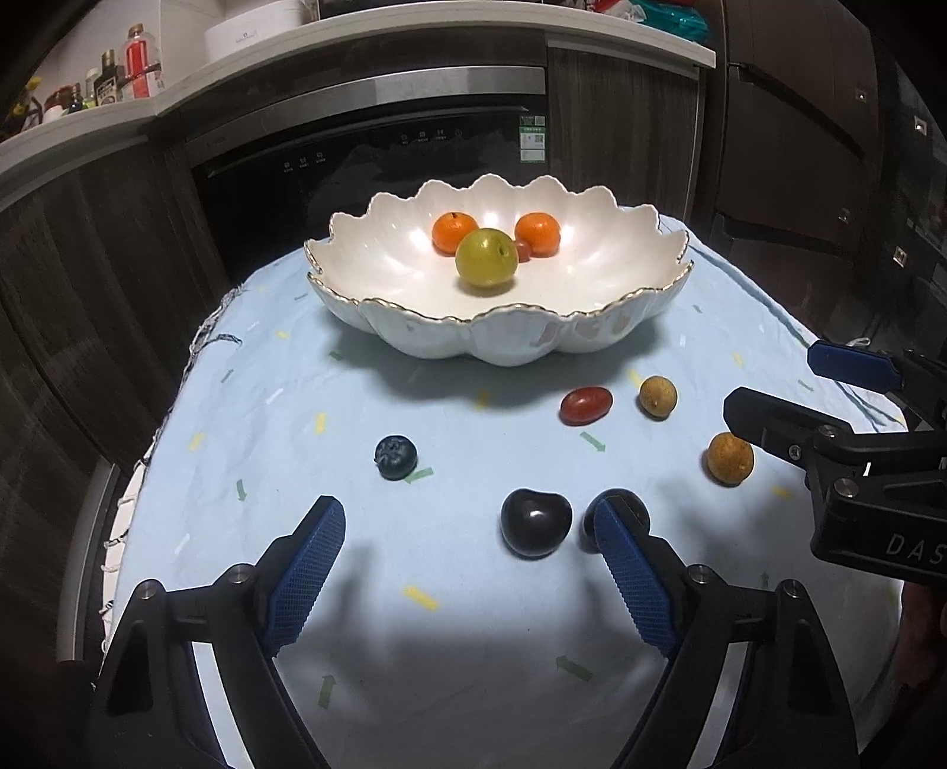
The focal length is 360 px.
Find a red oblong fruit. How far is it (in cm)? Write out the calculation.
Location: (586, 404)
Endpoints: (585, 387), (585, 424)
Span in the image = 424 − 387 = 37 px
Actual span ≈ 2.0 cm
Depth = focal length × actual span ÷ span in the image = 360 × 2.0 ÷ 37 = 19.5 cm
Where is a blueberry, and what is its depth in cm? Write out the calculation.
Location: (396, 455)
Endpoints: (396, 435), (396, 480)
Span in the image = 480 − 435 = 45 px
Actual span ≈ 2.2 cm
Depth = focal length × actual span ÷ span in the image = 360 × 2.2 ÷ 45 = 17.6 cm
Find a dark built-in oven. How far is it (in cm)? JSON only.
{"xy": [277, 169], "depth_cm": 42.1}
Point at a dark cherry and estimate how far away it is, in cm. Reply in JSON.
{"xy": [534, 519], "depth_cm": 13.1}
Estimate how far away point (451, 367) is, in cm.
22.7
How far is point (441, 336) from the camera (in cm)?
17.0
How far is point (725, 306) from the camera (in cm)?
25.6
